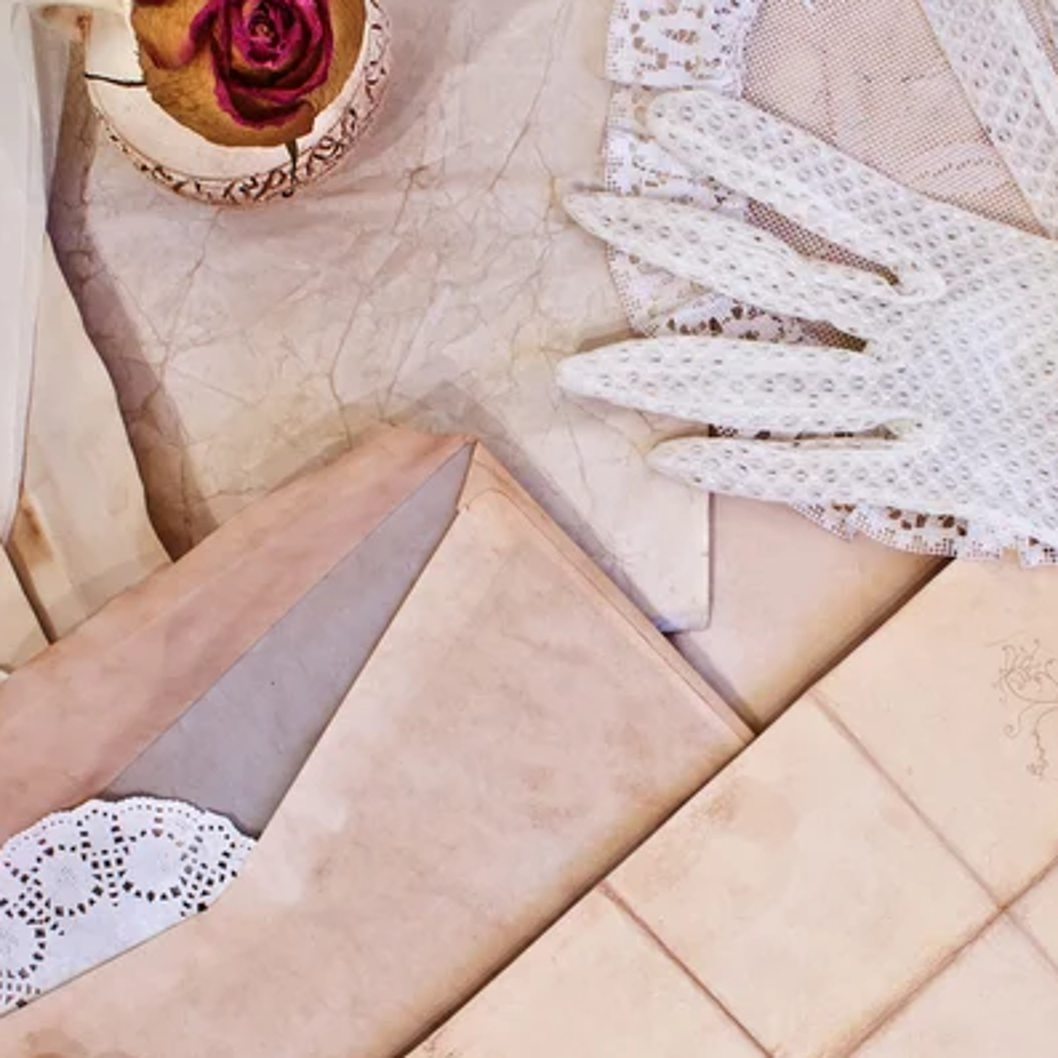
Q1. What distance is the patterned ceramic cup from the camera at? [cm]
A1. 59.8cm

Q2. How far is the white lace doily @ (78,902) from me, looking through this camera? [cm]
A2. 60.6cm

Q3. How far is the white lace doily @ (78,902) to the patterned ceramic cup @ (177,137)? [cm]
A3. 18.3cm

